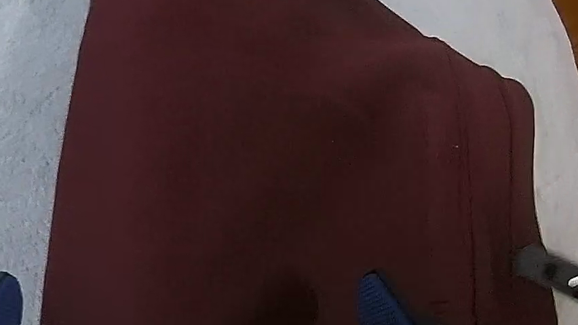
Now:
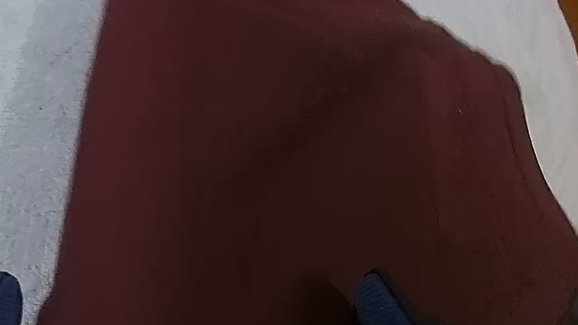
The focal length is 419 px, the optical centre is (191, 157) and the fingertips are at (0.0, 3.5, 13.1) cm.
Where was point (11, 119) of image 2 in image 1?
out of view
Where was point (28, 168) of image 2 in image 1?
[14, 223]
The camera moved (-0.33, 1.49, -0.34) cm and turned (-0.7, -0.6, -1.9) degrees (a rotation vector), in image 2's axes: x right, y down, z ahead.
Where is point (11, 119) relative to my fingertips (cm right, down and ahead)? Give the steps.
Match in image 1: out of view, so can't triangulate
Depth ≈ 13.9 cm
Right of the camera ≈ -6.4 cm
Down from the camera ≈ -1.3 cm
Offset = (right, down, depth) - fingertips = (-6.4, -1.3, 13.9) - (0.0, 3.5, 13.1) = (-6.4, -4.8, 0.8) cm
If I closed now, would that point be between the fingertips? no
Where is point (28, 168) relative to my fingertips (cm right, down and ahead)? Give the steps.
Match in image 1: (14, 223)
Lens distortion: large, but it mostly cancels out here
With the camera's turn undone = (14, 223) rotated by (0.7, 0.6, 1.9) degrees = (17, 212)
Shift in y = 212 - 168 = 44 px
Pixels from centre = 212 - 157 = 55 px
Depth = (focal length * move down - pixels from centre * move ahead) / shift = (419 * 1.49 - 55 * (-0.34)) / 44 = (624.31 - (-18.7)) / 44 = 643.01 / 44 = 14.6 cm
Right of the camera ≈ -6.0 cm
Down from the camera ≈ 0.4 cm
Offset = (right, down, depth) - fingertips = (-6.0, 0.4, 14.6) - (0.0, 3.5, 13.1) = (-6.0, -3.1, 1.5) cm
If I closed now, would that point be between the fingertips? no
